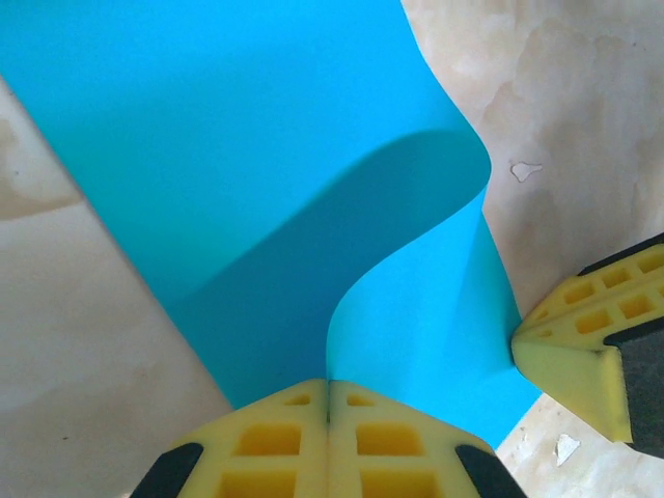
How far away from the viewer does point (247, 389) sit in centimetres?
10.2

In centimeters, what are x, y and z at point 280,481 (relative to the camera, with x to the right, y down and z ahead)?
(-0.7, 3.4, 6.0)

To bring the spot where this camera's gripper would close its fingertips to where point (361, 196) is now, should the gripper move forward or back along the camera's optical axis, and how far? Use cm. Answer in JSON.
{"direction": "forward", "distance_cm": 2.0}

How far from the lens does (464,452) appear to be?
62 millimetres

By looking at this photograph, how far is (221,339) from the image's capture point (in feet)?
0.32

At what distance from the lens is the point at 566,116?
0.15 m

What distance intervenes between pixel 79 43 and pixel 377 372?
106 millimetres

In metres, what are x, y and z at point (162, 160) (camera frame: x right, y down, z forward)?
(-0.036, -0.020, 0.090)

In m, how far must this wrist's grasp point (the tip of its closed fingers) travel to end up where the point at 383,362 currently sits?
0.03

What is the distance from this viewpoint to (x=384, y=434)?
0.237 feet

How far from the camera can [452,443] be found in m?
0.06

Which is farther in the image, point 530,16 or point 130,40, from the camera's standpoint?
point 530,16

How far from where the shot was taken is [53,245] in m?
0.08

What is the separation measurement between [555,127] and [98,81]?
14.9 cm

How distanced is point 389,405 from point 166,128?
7.5 centimetres

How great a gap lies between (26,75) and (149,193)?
31mm

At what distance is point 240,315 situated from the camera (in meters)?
0.10

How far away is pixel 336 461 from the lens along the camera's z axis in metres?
0.06

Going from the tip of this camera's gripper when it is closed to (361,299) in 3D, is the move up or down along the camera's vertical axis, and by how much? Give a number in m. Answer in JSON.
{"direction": "up", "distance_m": 0.021}

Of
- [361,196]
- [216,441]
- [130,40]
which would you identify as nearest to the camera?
[216,441]

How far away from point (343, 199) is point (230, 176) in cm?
3.1

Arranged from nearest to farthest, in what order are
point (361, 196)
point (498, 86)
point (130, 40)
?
point (130, 40) → point (361, 196) → point (498, 86)

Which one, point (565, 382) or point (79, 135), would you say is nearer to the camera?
point (79, 135)

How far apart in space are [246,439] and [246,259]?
0.04 metres

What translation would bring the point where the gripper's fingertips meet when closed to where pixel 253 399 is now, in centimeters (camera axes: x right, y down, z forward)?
(-1.9, 0.3, 0.9)

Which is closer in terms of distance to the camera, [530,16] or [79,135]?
[79,135]

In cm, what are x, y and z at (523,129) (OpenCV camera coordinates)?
(7.0, -4.3, 14.3)
